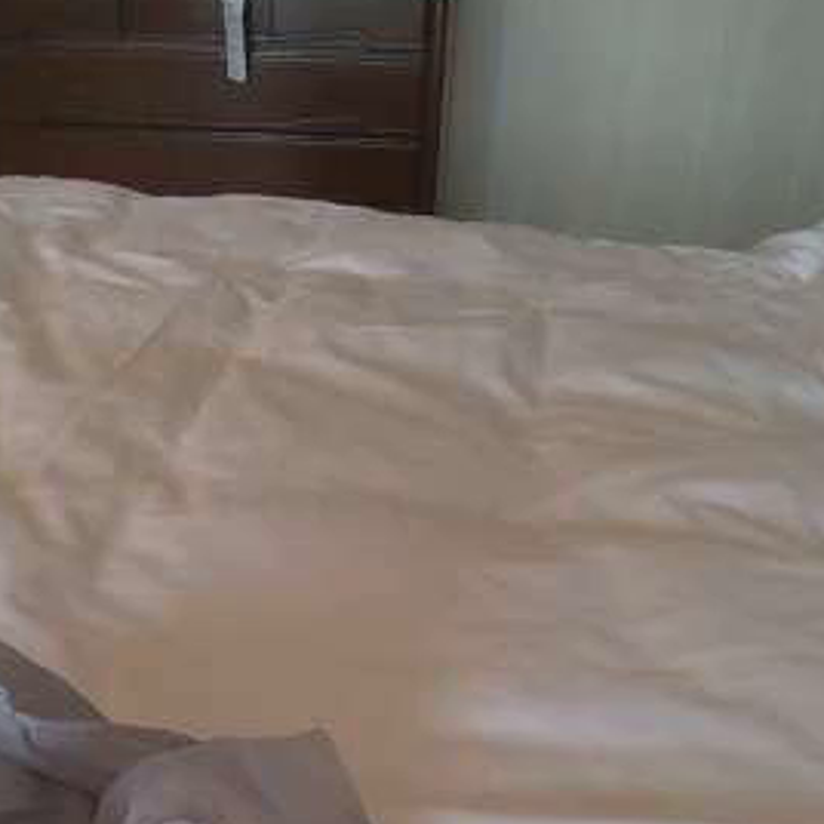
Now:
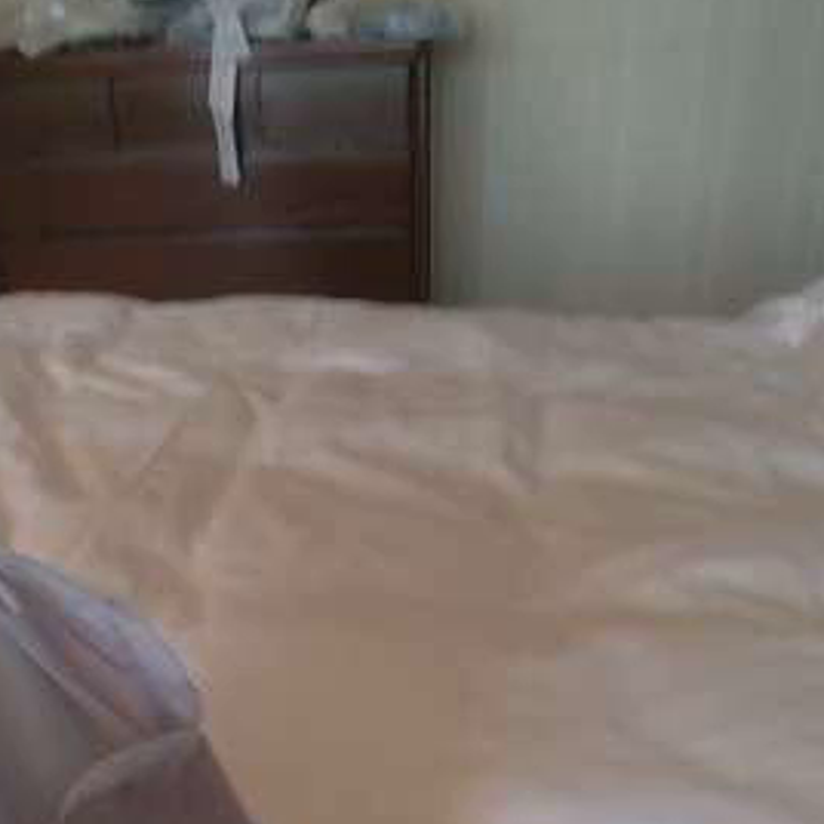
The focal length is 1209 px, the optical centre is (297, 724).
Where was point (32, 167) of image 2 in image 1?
[31, 50]
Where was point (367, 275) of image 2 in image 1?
[371, 188]
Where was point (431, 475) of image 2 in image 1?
[428, 381]
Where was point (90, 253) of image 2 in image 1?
[88, 146]
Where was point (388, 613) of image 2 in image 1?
[377, 512]
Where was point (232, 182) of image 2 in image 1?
[238, 81]
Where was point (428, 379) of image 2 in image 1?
[430, 287]
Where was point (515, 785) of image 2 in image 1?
[497, 687]
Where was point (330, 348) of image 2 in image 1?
[331, 250]
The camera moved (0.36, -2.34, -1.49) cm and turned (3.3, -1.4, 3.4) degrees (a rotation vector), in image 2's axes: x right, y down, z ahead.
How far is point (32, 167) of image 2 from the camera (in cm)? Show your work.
Same point in image 1: (31, 50)
Lens distortion: too large to triangulate
Depth by eye ≈ 300.0 cm
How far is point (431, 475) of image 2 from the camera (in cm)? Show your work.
Same point in image 1: (428, 381)
Lens distortion: small
Corrected for the turn = (428, 381) rotated by (-3.3, 1.4, -3.4) degrees = (438, 446)
Parallax in y = 446 − 475 = -29 px
Pixels from centre = 446 − 724 = -278 px
Depth = (focal length × move down − pixels from centre × move ahead) / parallax = (1209 × (-2.34) − (-278) × (-1.49)) / (-29) = (-2829.06 − 414.22) / (-29) = -3243.28 / (-29) = 111.8 cm
